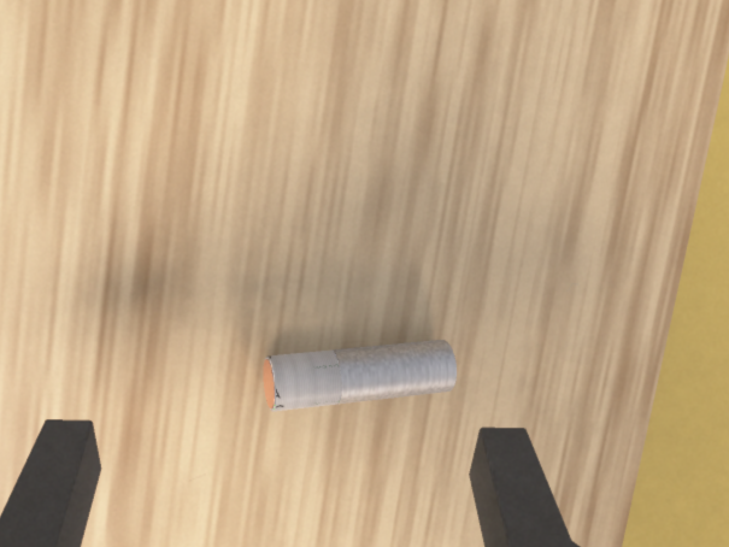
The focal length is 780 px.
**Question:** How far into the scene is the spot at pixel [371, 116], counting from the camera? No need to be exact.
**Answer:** 20 centimetres.

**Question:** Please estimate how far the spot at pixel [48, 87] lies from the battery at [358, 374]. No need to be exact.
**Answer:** 10 centimetres.

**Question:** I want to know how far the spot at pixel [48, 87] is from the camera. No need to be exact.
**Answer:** 18 centimetres.

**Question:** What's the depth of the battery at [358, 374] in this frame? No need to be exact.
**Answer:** 20 centimetres.

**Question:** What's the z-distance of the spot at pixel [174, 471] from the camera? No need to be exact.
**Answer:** 20 centimetres.

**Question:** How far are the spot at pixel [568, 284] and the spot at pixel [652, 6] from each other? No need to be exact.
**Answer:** 8 centimetres.

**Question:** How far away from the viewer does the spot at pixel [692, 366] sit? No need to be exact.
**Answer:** 25 centimetres.

